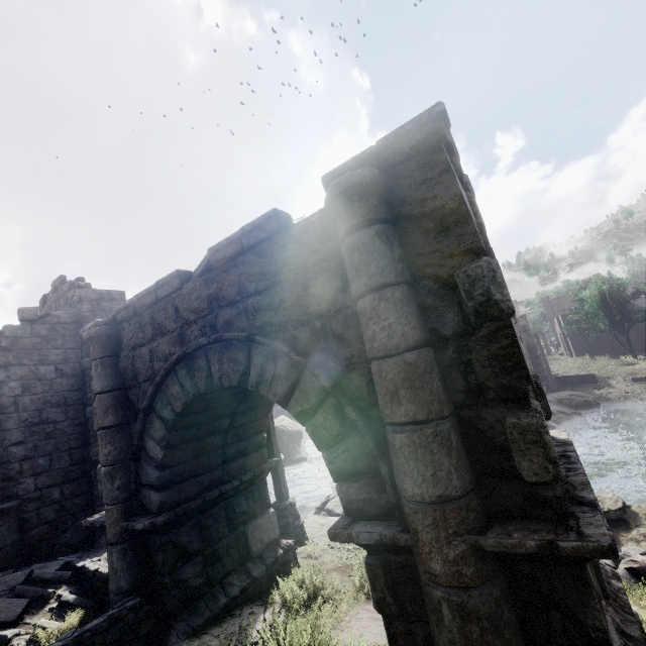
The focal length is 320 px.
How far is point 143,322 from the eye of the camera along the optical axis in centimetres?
572

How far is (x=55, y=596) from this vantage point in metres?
6.57

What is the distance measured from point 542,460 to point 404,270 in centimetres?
195

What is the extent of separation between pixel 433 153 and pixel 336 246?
131 cm

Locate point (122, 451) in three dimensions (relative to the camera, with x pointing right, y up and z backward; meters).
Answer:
(-3.54, -2.27, -5.71)

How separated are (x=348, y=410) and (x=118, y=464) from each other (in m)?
4.71

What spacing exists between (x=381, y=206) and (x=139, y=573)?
6.76 m

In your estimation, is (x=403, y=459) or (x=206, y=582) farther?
(x=206, y=582)

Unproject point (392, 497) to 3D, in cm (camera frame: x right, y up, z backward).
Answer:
(67, -168, -312)

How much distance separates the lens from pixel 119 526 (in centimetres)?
539

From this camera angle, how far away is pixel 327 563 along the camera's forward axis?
7430 millimetres

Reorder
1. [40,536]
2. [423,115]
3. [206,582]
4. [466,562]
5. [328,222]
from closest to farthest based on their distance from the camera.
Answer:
[466,562]
[423,115]
[328,222]
[206,582]
[40,536]

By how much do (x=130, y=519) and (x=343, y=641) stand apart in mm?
3808

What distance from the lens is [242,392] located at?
19.4ft

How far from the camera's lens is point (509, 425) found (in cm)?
269

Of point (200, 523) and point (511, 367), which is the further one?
point (200, 523)

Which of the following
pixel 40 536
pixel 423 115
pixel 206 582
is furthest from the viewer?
pixel 40 536

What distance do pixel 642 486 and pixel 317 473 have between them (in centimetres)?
1806

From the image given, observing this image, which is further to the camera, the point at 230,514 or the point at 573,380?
the point at 573,380

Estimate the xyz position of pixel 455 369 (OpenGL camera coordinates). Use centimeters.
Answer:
(121, -43, -296)

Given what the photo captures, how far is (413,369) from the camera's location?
2854 millimetres

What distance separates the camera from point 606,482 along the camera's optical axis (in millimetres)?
13750

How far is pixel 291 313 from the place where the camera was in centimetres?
398
